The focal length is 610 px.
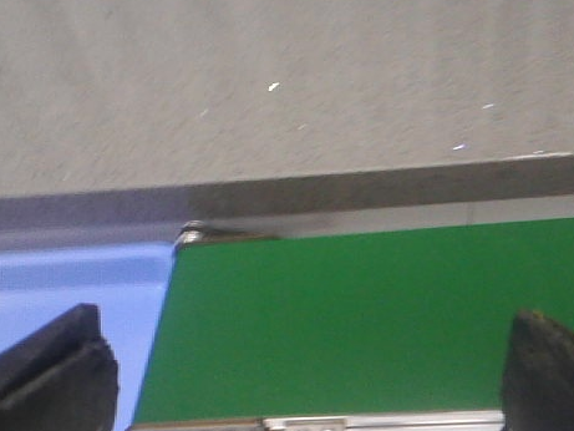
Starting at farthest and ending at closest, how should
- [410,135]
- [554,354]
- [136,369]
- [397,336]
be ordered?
[410,135] → [136,369] → [397,336] → [554,354]

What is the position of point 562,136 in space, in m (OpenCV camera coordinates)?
(0.216, -0.062, 0.472)

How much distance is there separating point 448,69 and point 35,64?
18.28 inches

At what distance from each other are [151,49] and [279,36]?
149 millimetres

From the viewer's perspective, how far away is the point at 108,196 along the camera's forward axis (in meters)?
0.501

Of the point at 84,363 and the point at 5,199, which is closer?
the point at 84,363

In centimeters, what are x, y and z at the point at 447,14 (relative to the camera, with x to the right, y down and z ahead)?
(18.3, -22.9, 68.9)

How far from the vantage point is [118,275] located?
0.539 meters

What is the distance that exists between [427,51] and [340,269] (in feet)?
0.995

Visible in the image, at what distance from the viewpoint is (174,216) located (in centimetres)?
51.1

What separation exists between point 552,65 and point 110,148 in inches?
16.22

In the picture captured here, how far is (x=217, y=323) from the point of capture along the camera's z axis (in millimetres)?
403

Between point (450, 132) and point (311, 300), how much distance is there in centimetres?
19.4

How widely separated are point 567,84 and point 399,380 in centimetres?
33.5

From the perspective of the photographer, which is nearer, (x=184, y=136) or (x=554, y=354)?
(x=554, y=354)

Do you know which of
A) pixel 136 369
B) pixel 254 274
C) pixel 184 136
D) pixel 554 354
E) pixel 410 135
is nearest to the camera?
pixel 554 354

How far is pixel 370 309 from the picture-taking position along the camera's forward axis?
15.49 inches

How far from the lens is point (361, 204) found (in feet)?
1.615

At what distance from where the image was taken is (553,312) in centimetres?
37.1

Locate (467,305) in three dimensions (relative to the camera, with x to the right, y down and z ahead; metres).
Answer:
(0.115, 0.057, 0.384)

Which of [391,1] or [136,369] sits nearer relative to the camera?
[136,369]

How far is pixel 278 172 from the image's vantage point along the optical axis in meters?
0.485

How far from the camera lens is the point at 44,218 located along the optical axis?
0.520 metres
